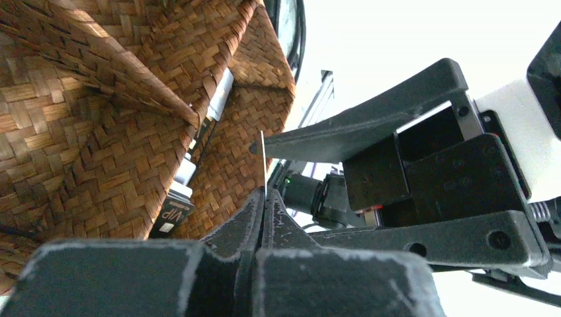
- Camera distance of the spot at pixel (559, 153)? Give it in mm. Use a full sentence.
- From where the picture was taken, the spot at pixel (559, 153) is about 125mm away.
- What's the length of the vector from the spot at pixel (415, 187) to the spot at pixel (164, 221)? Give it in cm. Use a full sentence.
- Between the spot at pixel (415, 187) and the spot at pixel (164, 221), the distance is 18cm.
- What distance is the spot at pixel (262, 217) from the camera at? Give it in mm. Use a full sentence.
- The distance from the camera to the spot at pixel (262, 217) is 101mm.
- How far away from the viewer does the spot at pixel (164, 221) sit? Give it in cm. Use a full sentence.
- The distance between the lens and the spot at pixel (164, 221) is 22cm.
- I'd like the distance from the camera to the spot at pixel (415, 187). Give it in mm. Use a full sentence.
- The estimated depth of the spot at pixel (415, 187) from the camera is 160mm.
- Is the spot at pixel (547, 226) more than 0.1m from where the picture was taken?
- Yes
